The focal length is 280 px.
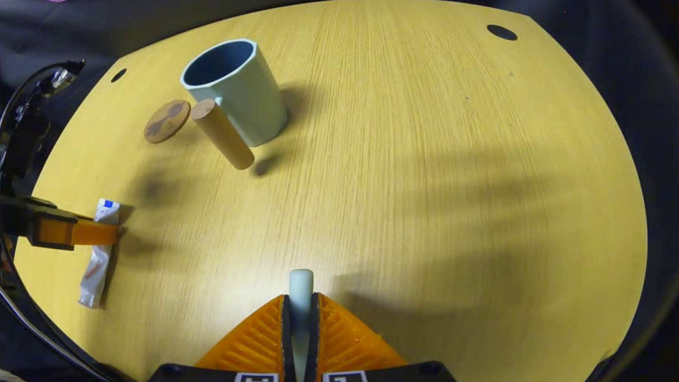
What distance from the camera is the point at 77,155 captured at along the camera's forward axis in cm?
33.7

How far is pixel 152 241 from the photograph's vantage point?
0.776 ft

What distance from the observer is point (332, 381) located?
0.206 feet

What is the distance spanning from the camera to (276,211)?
0.234m

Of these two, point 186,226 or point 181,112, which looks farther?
point 181,112

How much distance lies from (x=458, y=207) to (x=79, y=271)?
1.559 ft

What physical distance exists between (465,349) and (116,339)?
360 millimetres

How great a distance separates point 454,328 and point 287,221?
0.172 meters

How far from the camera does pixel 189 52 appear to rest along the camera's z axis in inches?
16.00

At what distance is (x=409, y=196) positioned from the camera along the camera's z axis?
22.0 centimetres

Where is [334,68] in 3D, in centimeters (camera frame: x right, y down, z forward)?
(-0.2, -17.4, 30.7)

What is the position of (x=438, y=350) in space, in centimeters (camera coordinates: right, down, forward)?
(8.1, 13.5, 16.1)

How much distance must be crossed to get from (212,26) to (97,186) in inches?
17.94

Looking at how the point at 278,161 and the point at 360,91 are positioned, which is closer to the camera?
the point at 278,161

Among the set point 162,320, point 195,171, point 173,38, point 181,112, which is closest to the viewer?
point 162,320

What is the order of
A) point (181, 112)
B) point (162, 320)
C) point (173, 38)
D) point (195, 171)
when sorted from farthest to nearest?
point (173, 38)
point (181, 112)
point (195, 171)
point (162, 320)

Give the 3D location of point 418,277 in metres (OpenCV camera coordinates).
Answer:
(0.062, 0.074, 0.191)

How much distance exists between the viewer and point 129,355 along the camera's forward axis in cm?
17.5

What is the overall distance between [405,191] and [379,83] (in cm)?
15.0

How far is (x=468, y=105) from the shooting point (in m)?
0.250

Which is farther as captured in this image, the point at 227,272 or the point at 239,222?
the point at 239,222

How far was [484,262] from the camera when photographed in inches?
7.32

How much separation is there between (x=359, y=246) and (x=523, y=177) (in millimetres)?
169
